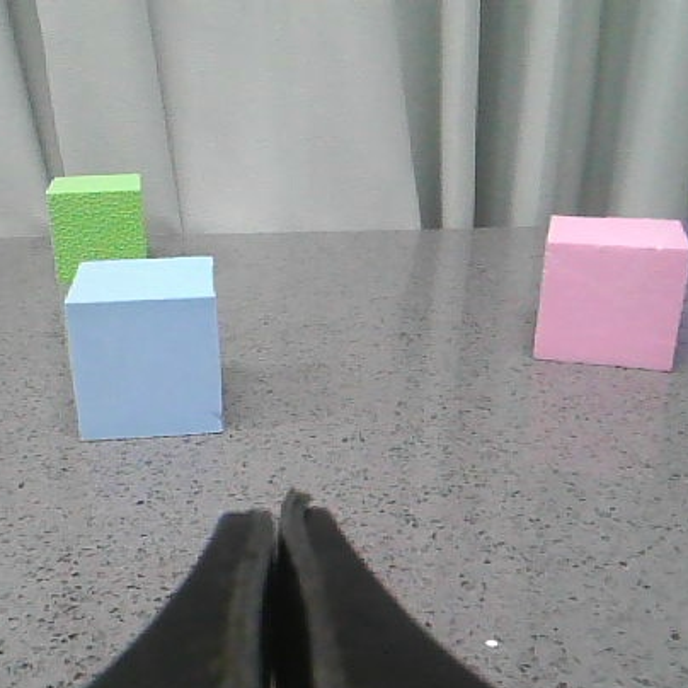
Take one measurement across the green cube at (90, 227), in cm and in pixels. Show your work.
Actual size ≈ 6.2 cm
Edge pixels: (51, 232), (146, 222)
Size in the image = √((146 − 51)² + (232 − 222)²) = 96 px
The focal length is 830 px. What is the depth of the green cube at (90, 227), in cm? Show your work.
Distance from the camera = focal length × actual size / size in the image = 830 × 6.2 / 96 = 53.6 cm
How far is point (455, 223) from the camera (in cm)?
69.3
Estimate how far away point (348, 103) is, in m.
0.649
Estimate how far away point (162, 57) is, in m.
0.653
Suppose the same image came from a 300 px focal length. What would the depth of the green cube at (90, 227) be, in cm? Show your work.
Distance from the camera = focal length × actual size / size in the image = 300 × 6.2 / 96 = 19.4 cm
